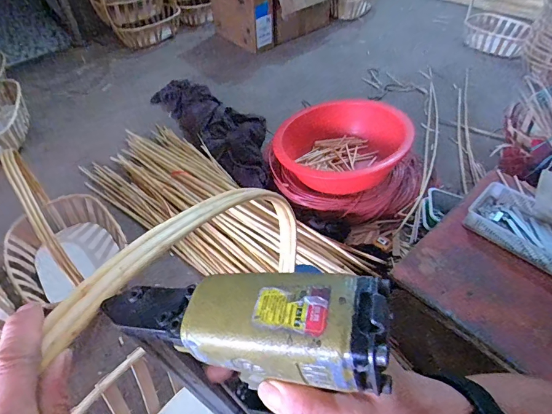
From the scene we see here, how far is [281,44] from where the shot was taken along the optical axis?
7.093 ft

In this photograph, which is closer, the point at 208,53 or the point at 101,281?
the point at 101,281

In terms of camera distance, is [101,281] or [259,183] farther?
[259,183]

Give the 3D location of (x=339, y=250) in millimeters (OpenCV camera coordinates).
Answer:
(179, 125, 1020)

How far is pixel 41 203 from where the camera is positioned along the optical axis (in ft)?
3.70

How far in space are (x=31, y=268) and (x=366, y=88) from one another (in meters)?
1.68

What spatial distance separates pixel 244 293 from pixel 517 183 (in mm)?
1114

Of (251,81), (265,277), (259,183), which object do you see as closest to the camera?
(265,277)

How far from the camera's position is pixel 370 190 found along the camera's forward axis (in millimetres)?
1194

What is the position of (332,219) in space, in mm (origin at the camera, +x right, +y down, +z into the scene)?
(186, 42, 1189)

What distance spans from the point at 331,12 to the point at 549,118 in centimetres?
169.4

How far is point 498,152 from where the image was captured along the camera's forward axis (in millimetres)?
1309

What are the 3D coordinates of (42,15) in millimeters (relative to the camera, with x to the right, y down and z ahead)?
(-1473, -1210, 2263)

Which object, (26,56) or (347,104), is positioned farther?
(26,56)

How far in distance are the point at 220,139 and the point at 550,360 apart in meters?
1.21

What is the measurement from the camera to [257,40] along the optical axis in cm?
203.3

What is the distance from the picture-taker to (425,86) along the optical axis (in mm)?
1917

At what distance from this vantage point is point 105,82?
1.93 metres

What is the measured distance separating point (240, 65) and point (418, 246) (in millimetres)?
1559

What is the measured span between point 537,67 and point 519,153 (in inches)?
50.60

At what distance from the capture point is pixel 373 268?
1.01 m

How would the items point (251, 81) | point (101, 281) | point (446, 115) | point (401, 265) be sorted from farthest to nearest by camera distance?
point (251, 81)
point (446, 115)
point (401, 265)
point (101, 281)

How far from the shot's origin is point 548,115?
107.6 cm
